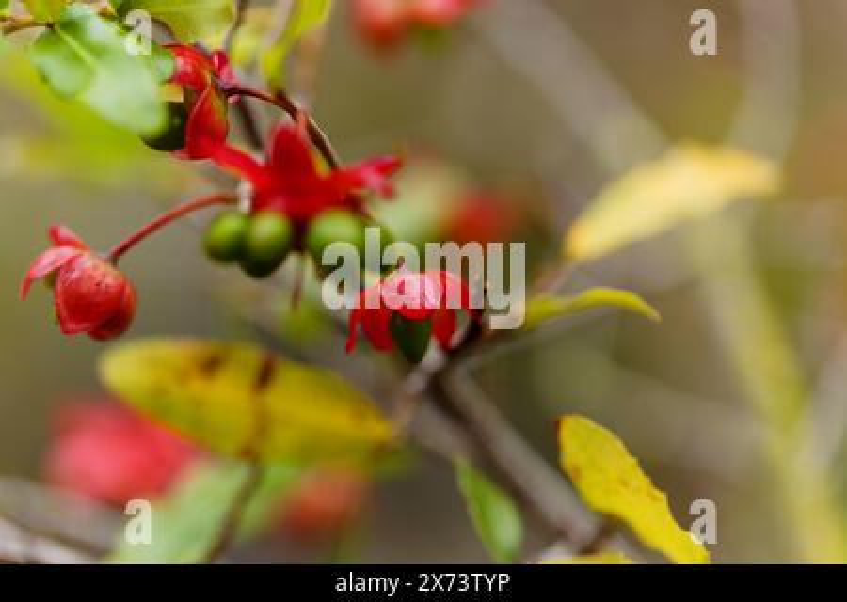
For this image, determine the depth of the unripe fruit at 266,243.
a: 4.5 in
b: 9.3 in
c: 19.2 in
=> b
length the red calyx at 305,177 please
=> 0.8 in
Could you estimate how far the red calyx at 305,177 is from the camera?
a: 2.2 in
b: 9.4 in
c: 5.7 in
d: 3.5 in
=> b
Longest side of the cluster of green berries at 277,237 — how long?
a: 3.1 in
b: 6.4 in
c: 0.7 in
d: 1.5 in
=> c
